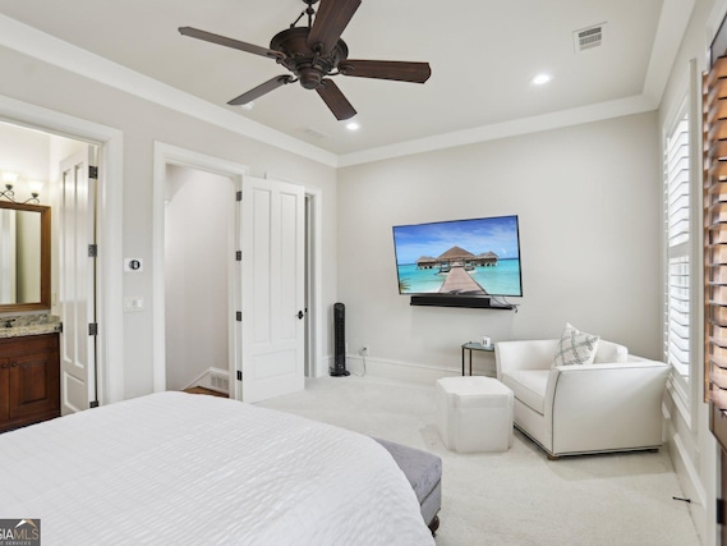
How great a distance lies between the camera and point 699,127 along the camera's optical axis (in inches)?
76.8

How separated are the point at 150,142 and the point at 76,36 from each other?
0.80 metres

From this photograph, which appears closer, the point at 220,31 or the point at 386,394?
the point at 220,31

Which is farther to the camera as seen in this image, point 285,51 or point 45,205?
point 45,205

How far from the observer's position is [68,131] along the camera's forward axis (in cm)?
272

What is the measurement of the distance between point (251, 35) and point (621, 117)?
10.8ft

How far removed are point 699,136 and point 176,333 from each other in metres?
5.21

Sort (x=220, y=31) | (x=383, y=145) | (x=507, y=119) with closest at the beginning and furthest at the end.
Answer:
(x=220, y=31)
(x=507, y=119)
(x=383, y=145)

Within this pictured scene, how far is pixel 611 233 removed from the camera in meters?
3.58

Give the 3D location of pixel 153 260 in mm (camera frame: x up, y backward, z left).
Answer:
(107, -3209, 1745)

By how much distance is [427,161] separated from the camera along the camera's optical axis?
460cm

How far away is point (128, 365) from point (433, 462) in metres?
2.49

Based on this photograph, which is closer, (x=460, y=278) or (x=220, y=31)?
(x=220, y=31)

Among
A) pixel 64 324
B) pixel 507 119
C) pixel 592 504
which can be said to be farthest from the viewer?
pixel 507 119

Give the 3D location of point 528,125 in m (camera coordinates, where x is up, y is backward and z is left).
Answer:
(1.53, -3.95, -1.72)

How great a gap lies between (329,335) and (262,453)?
12.3 feet

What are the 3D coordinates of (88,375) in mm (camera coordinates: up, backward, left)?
(-785, -2962, 2107)

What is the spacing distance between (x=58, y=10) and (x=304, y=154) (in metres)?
2.66

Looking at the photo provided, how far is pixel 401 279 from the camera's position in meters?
4.57

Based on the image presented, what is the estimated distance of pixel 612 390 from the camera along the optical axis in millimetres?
2666

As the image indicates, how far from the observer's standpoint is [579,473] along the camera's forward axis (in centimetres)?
252

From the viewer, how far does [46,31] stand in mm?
2524

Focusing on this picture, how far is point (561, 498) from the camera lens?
7.37ft
